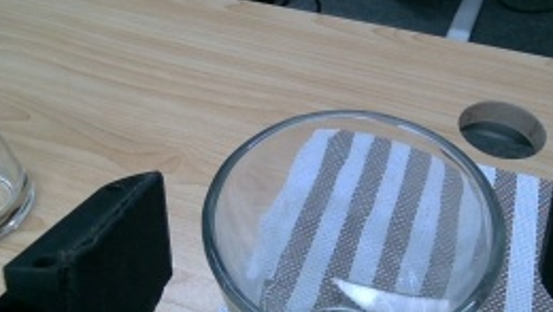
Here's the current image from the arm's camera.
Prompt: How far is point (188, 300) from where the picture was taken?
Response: 20 centimetres

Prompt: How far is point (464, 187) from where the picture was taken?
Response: 10 centimetres

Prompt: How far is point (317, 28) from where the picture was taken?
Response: 35 centimetres

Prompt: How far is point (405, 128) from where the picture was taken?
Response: 11 centimetres

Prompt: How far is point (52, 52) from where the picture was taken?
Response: 35 centimetres

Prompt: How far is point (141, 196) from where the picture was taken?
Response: 8 centimetres

